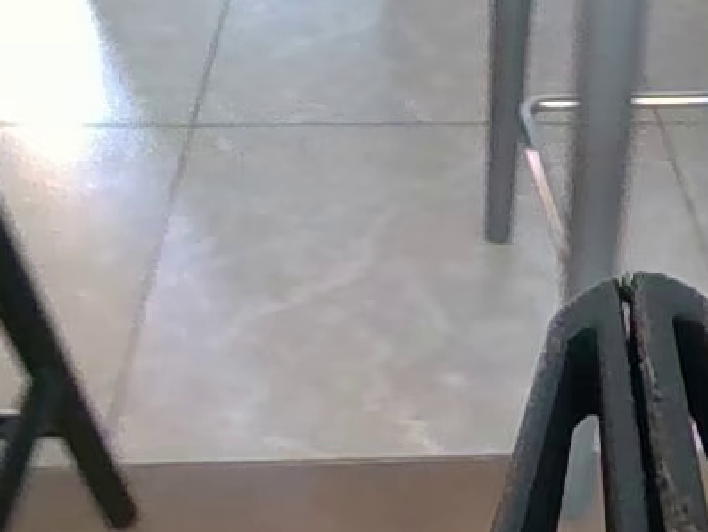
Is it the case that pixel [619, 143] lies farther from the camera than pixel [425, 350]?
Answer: no
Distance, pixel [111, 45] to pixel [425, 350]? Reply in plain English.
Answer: From pixel [111, 45] to pixel [425, 350] it is 81 centimetres.
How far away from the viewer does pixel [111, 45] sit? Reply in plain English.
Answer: The estimated depth of pixel [111, 45] from the camera is 172 centimetres.
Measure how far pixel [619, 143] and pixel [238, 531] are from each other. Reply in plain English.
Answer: Straight-line distance, pixel [619, 143] to pixel [238, 531]: 46 centimetres.
